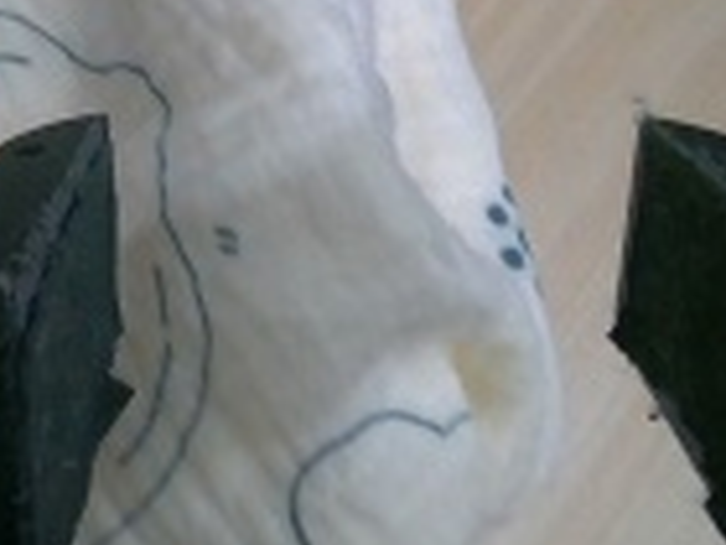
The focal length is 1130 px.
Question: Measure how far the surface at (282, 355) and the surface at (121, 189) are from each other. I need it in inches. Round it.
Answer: Best guess: 1 in.

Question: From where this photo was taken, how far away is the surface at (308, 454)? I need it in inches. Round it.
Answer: The depth is 5 in.

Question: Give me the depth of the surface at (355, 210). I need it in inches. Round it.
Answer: The camera is 5 in from the surface at (355, 210).

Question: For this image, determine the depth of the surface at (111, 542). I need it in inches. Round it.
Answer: The depth is 5 in.

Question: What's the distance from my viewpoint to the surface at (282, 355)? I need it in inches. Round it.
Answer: It's 5 in away.

